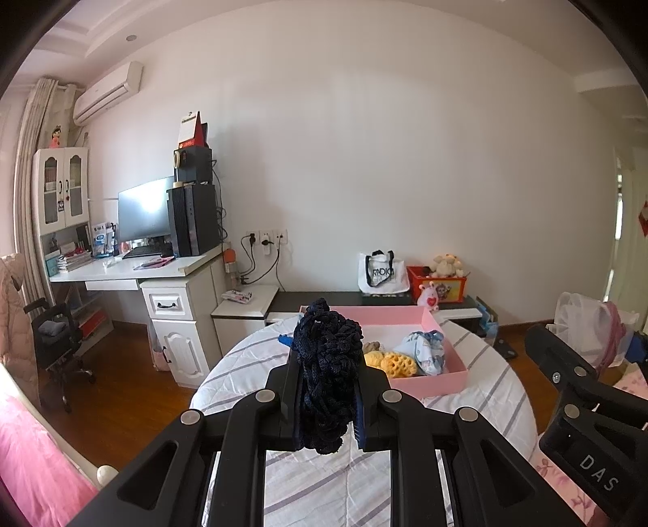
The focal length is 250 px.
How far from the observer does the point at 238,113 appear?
1.28m

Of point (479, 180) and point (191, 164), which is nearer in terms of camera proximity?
point (191, 164)

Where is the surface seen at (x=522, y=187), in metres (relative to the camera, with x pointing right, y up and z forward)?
(1.477, 0.727, 1.375)

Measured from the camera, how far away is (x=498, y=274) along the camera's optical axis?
5.300ft

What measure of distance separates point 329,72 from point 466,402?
5.794 feet

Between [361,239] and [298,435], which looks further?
[361,239]

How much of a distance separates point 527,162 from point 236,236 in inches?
87.60

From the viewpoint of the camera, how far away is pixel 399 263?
1457 mm

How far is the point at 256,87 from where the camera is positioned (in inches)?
48.02

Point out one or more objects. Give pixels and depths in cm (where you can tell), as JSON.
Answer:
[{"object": "air conditioner", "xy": [107, 93]}, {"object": "monitor", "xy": [142, 211], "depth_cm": 134.0}, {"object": "white desk", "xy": [132, 274], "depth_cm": 104.8}, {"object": "plain white wall", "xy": [385, 162], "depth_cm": 138.6}]

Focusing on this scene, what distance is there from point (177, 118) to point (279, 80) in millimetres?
773

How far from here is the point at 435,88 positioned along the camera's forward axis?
1.19m

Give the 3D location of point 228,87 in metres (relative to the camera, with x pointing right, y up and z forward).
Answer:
(-0.658, 1.319, 1.213)

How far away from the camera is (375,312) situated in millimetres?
575

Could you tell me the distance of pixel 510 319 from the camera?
173.6 centimetres

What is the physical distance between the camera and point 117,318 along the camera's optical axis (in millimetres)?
1836

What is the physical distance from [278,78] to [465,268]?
1821mm

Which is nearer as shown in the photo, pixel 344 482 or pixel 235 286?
pixel 344 482
